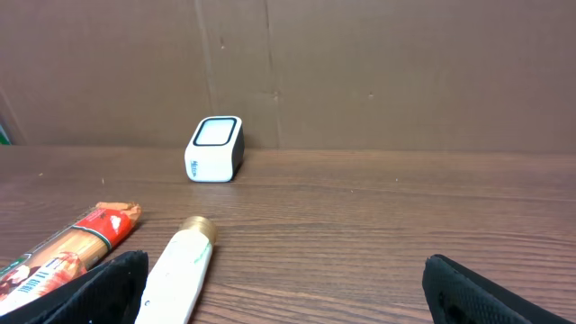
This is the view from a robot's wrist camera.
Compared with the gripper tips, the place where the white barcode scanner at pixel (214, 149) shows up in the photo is higher.
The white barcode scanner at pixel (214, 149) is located 45.0 centimetres from the end effector's fingertips.
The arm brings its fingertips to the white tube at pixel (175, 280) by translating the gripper 11.1 centimetres left, 15.8 centimetres down and 14.2 centimetres forward.
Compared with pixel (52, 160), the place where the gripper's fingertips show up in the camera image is lower.
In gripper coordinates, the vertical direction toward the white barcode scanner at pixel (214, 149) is down.
